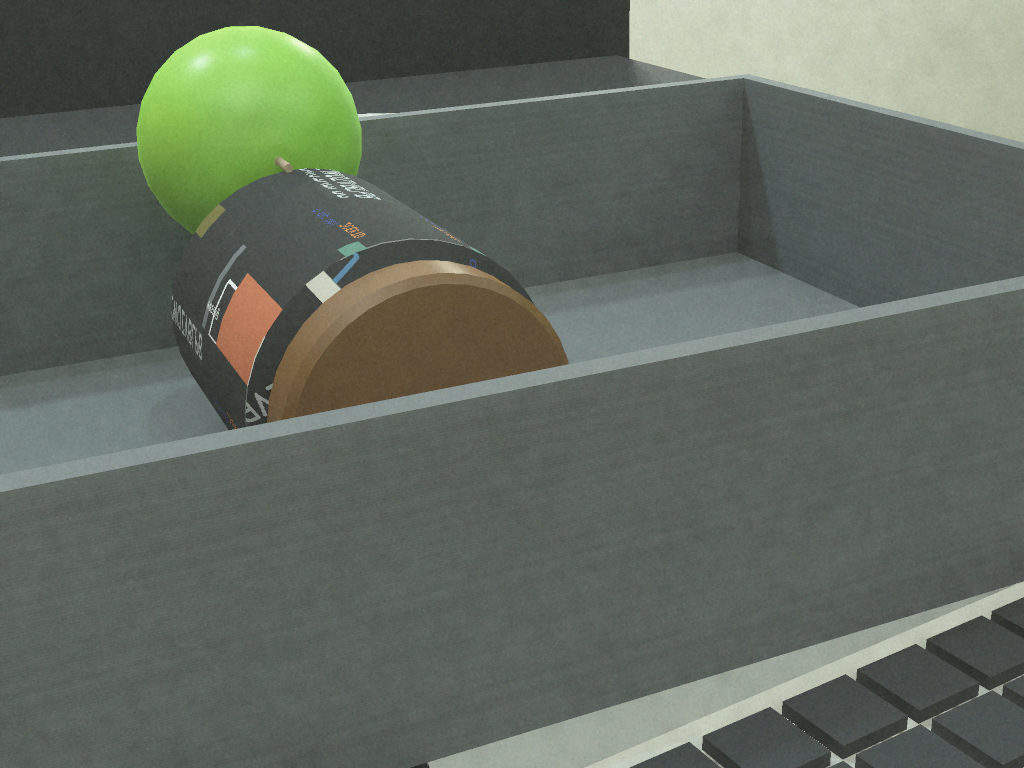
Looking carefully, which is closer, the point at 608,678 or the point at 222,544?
the point at 222,544

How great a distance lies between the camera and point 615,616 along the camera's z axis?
27.6 centimetres

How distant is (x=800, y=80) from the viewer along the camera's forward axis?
2.811 m

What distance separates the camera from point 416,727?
0.867 ft

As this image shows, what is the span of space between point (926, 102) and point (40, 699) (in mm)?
2895

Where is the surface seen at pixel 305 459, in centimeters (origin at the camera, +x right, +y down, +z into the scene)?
(-3.6, 1.3, 23.5)

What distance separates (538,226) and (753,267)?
0.091 meters

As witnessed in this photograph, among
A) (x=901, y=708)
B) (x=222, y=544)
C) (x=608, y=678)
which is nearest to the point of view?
(x=222, y=544)

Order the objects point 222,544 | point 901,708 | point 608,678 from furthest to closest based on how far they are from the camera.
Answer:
point 608,678, point 901,708, point 222,544

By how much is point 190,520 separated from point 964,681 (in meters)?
0.147

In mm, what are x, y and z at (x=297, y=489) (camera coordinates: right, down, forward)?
(-37, 18, 236)

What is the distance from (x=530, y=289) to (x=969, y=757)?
0.319 metres

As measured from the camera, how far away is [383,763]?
10.39 inches

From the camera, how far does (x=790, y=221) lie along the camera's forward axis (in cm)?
53.3

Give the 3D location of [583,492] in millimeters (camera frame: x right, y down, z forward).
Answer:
(14, 21, 262)

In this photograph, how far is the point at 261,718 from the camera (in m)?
0.249

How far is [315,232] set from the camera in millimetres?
333

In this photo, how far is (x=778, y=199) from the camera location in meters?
0.537

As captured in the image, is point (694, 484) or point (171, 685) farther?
point (694, 484)

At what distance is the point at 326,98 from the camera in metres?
0.399

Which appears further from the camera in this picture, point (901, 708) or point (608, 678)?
point (608, 678)

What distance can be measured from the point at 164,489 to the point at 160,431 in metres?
0.195
